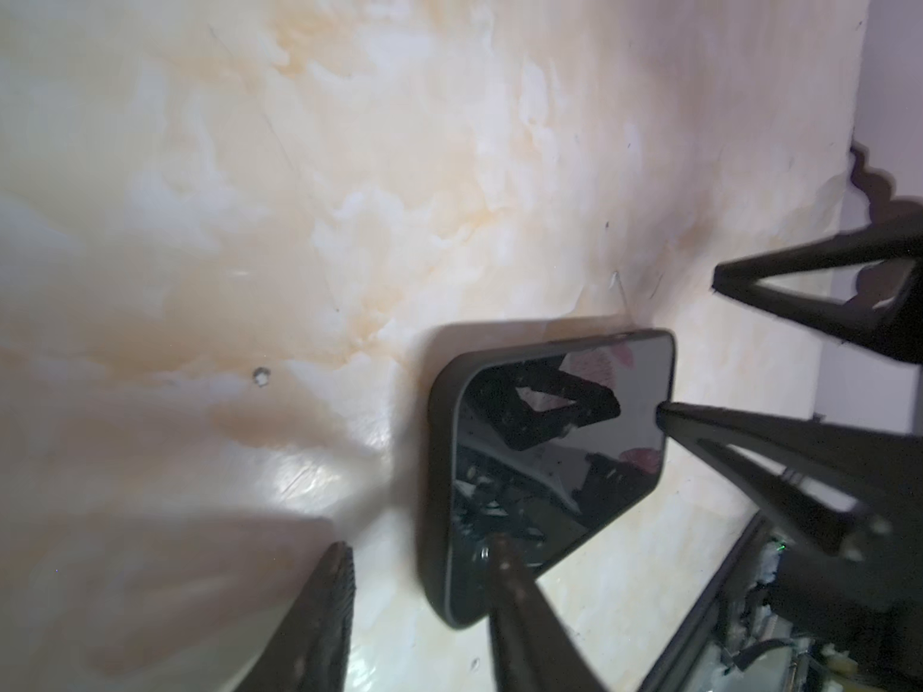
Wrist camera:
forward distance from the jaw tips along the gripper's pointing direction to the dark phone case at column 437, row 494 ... 0.016 meters
